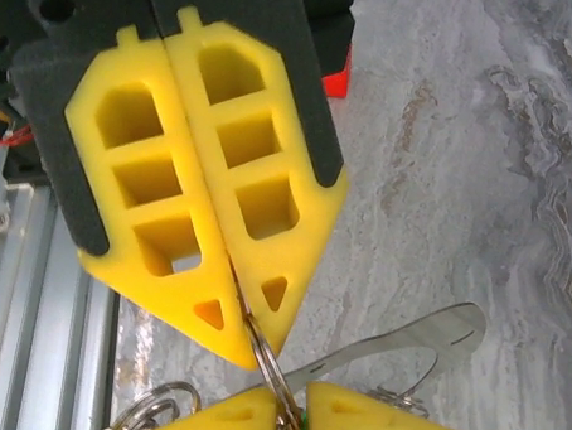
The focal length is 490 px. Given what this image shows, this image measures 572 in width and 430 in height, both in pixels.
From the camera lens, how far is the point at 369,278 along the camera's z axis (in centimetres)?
28.8

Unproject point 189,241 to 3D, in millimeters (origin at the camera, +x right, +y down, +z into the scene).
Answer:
(-19, 5, 98)

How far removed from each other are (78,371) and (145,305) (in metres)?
0.213

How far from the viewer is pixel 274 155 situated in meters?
0.090

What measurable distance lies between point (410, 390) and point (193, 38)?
220 millimetres

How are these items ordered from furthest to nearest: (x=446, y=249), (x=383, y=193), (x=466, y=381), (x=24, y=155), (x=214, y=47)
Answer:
(x=24, y=155) > (x=383, y=193) > (x=446, y=249) > (x=466, y=381) > (x=214, y=47)

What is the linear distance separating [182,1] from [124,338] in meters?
0.229

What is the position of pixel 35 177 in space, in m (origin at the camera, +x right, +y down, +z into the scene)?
(-0.170, -0.026, 0.334)

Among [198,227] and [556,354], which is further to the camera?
[556,354]

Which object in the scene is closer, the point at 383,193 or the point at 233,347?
the point at 233,347

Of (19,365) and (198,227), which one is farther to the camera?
(19,365)

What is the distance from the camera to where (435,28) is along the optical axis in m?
0.401

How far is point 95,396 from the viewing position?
0.857 feet

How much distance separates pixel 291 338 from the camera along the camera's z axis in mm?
271

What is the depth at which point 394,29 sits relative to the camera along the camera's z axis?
40.3cm

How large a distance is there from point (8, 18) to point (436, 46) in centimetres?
35.4

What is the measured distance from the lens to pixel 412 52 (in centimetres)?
38.7

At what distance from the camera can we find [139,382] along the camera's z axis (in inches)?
10.31

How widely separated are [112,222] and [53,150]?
0.016 metres

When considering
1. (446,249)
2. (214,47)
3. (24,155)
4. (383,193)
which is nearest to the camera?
(214,47)

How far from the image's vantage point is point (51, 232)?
31.9 centimetres

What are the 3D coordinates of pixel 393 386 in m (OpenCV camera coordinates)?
(0.056, 0.089, 0.254)

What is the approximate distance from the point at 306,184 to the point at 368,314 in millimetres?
198
